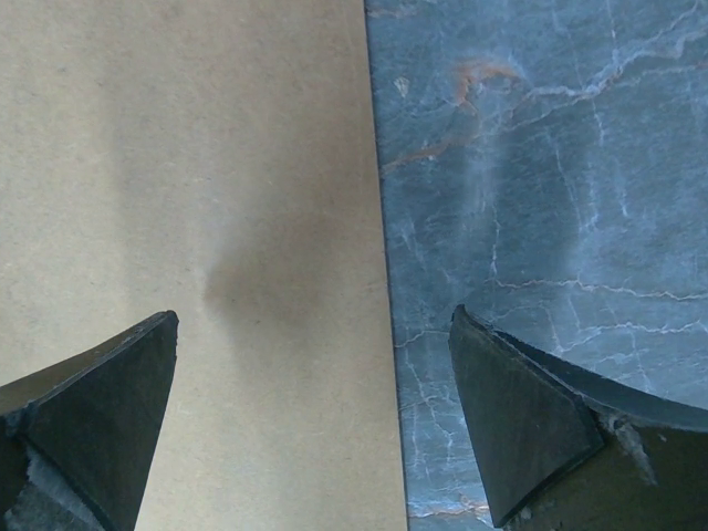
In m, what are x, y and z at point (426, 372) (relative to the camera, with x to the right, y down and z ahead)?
(0.024, 0.036, 0.165)

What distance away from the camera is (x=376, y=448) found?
17.5cm

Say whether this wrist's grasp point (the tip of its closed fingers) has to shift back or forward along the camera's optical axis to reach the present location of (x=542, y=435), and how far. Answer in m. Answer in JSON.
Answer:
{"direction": "back", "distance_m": 0.058}

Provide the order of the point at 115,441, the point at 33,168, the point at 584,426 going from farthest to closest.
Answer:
the point at 33,168
the point at 115,441
the point at 584,426

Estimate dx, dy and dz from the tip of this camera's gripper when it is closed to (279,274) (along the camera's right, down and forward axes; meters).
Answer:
(-0.012, -0.014, 0.011)

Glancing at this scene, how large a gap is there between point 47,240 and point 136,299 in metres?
0.039

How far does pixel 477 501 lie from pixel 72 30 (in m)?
0.211

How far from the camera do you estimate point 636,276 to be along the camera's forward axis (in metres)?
0.150

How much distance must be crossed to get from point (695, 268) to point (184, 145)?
16.0 centimetres

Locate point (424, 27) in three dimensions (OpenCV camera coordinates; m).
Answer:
(0.019, -0.067, 0.135)

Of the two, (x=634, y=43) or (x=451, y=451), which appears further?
(x=451, y=451)

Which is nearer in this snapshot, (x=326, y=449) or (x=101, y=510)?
(x=101, y=510)

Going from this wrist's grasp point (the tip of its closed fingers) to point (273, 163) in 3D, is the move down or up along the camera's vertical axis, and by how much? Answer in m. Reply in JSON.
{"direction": "up", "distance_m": 0.050}

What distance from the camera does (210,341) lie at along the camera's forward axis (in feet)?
0.553

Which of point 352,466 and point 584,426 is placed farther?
point 352,466

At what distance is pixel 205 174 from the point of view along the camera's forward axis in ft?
0.499

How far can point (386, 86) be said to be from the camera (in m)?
0.141

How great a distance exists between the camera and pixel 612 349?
0.514ft

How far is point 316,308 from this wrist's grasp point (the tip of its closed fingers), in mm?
13

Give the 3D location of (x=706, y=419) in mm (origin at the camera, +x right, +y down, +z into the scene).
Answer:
(49, 22, 71)

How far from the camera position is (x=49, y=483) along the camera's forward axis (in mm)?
74

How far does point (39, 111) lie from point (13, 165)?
0.073 ft

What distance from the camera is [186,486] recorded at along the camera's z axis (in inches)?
7.39

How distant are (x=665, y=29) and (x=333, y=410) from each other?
0.493ft

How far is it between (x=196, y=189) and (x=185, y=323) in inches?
1.92

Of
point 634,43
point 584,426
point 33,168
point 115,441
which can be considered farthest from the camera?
point 33,168

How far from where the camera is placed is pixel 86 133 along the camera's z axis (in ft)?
0.497
